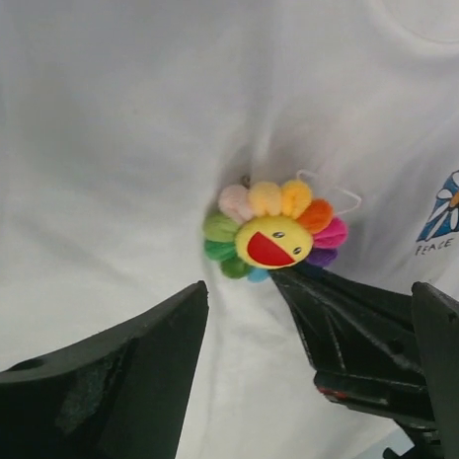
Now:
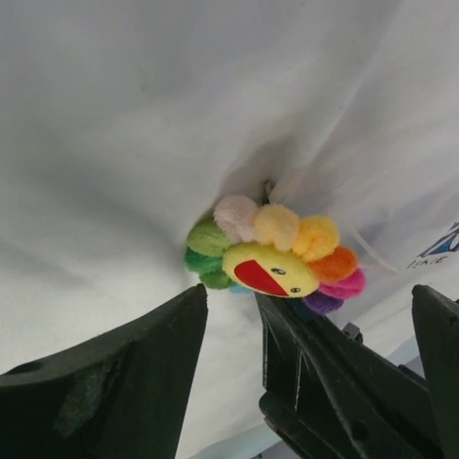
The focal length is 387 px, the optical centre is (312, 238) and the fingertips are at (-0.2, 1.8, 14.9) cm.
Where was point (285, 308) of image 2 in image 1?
[297, 275]
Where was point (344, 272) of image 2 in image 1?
[324, 217]
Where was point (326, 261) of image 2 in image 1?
[308, 211]
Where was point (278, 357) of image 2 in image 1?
[314, 335]
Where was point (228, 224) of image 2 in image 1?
[231, 210]
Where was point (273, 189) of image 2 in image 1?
[250, 179]
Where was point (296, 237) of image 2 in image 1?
[281, 200]
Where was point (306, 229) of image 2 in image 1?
[286, 191]
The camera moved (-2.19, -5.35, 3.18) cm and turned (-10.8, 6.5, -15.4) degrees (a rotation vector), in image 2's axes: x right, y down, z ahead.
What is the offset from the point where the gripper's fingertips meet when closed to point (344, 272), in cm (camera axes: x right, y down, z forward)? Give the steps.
Same point in image 1: (324, 217)
Lens distortion: small
With the camera's turn undone = (324, 217) rotated by (10.8, -6.5, 15.4) degrees = (295, 141)
Shift in y = 141 − 272 = -131 px
Pixels from centre = 141 − 238 = -97 px
Depth = (focal length × move down − pixels from centre × move ahead) / shift = (387 × (-5.35) − (-97) × 3.18) / (-131) = (-2070.45 − (-308.46)) / (-131) = -1761.99 / (-131) = 13.5 cm
Right of the camera = (x − centre x) × depth / focal length = (344 − 312) × 13.5 / 387 = 1.1 cm
Down from the camera = (y − centre y) × depth / focal length = (272 − 238) × 13.5 / 387 = 1.2 cm
From the fingertips = (right, down, depth) − fingertips = (1.1, 1.2, 13.5) − (-0.2, 1.8, 14.9) = (1.3, -0.6, -1.4) cm
Would closing now pinch that exact spot? maybe
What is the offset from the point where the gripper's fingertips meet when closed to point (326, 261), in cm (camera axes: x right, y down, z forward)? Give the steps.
Same point in image 1: (308, 211)
Lens distortion: small
With the camera's turn undone = (308, 211) rotated by (10.8, -6.5, 15.4) degrees = (281, 130)
Shift in y = 130 − 261 = -131 px
Pixels from centre = 130 − 238 = -108 px
Depth = (focal length × move down − pixels from centre × move ahead) / shift = (387 × (-5.35) − (-108) × 3.18) / (-131) = (-2070.45 − (-343.44)) / (-131) = -1727.01 / (-131) = 13.2 cm
Right of the camera = (x − centre x) × depth / focal length = (326 − 312) × 13.2 / 387 = 0.5 cm
Down from the camera = (y − centre y) × depth / focal length = (261 − 238) × 13.2 / 387 = 0.8 cm
From the fingertips = (right, down, depth) − fingertips = (0.5, 0.8, 13.2) − (-0.2, 1.8, 14.9) = (0.7, -1.0, -1.7) cm
Would closing now pinch that exact spot? no
